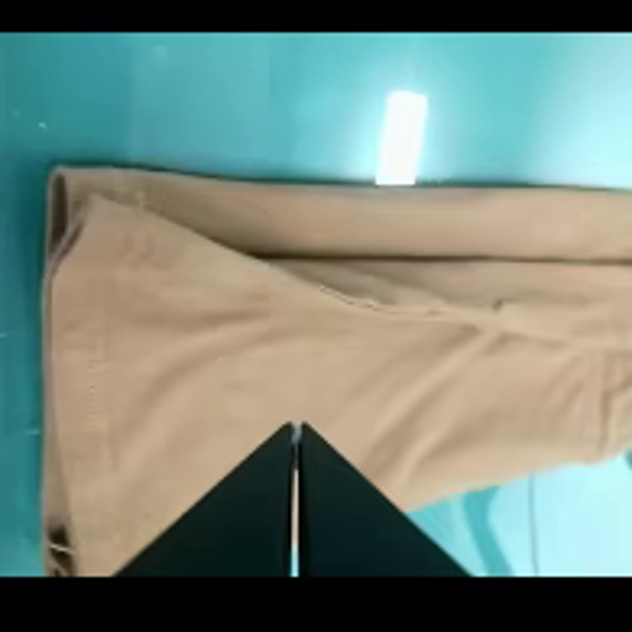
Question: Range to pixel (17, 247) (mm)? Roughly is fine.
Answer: 257

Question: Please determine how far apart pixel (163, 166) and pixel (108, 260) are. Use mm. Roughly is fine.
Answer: 39

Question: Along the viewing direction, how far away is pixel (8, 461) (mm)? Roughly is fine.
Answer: 280

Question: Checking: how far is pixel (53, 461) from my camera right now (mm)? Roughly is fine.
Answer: 283

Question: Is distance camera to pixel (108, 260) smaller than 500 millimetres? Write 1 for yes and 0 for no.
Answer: 1

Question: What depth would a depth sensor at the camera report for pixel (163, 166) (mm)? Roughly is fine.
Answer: 275

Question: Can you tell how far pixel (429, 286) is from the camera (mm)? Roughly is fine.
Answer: 338

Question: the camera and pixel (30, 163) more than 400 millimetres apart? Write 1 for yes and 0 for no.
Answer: 0

